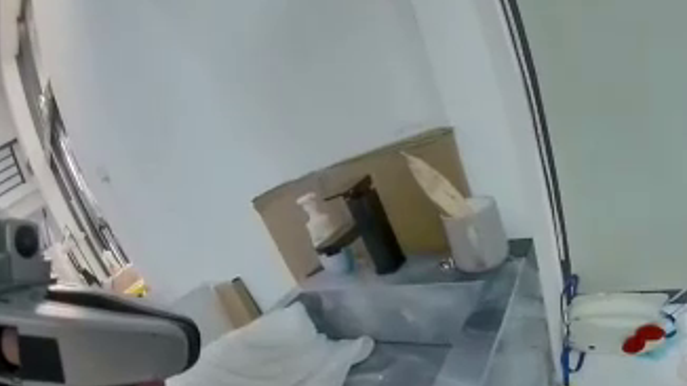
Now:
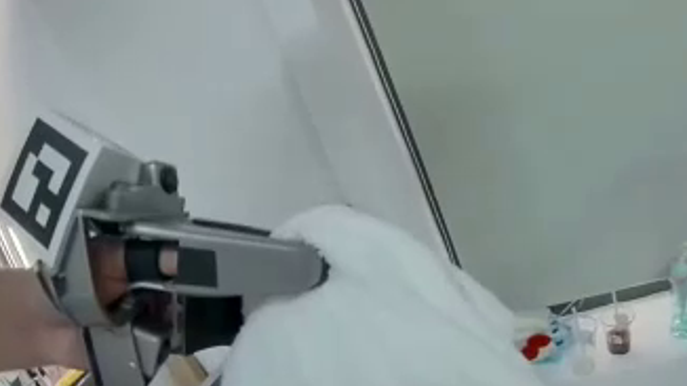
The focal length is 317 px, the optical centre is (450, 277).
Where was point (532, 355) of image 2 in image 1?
[635, 348]
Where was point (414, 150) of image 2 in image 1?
[530, 79]
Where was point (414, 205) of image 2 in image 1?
[528, 145]
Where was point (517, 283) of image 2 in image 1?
[630, 260]
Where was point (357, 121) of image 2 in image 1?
[478, 21]
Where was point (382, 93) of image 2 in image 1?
[499, 5]
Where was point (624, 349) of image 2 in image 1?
out of view
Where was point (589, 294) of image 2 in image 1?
out of view
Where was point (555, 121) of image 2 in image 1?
out of view
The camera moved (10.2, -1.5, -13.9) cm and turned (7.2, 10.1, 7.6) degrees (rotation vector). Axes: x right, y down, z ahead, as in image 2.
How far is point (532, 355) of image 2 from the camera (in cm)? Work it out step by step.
Match in image 1: (635, 348)
Lens distortion: too large to triangulate
Depth ~ 83.0 cm
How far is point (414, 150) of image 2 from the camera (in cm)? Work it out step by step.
Match in image 1: (530, 79)
Lens distortion: too large to triangulate
Depth ~ 79.8 cm
